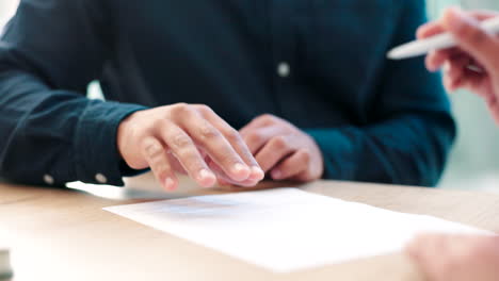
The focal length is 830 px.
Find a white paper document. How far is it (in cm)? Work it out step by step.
Position in the image: (287, 227)
Opposite edges: (108, 208), (485, 233)
Size in pixels = √((485 - 108)² + (233 - 208)²) = 378 px
True size ≈ 35.0 cm
Distance = focal length × true size / size in pixels = 830 × 35.0 / 378 = 76.9 cm
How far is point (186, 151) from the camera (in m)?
0.853
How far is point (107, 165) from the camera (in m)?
0.937
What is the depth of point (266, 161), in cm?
102.8
